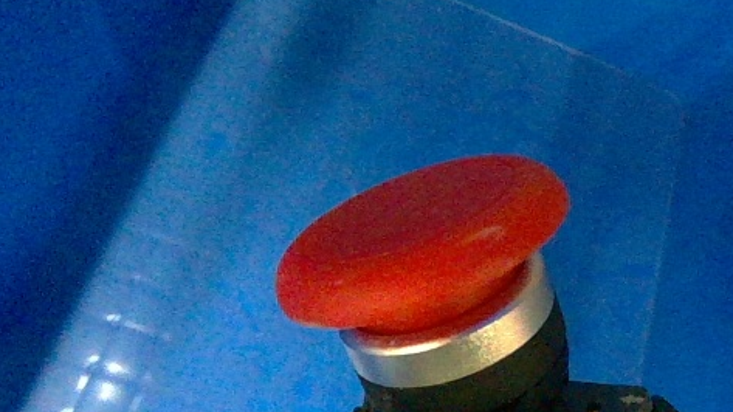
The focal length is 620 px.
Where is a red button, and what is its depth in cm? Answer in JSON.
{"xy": [417, 250], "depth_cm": 6.8}
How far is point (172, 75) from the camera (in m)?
0.288
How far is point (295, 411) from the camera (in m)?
0.260
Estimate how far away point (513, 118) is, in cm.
33.6
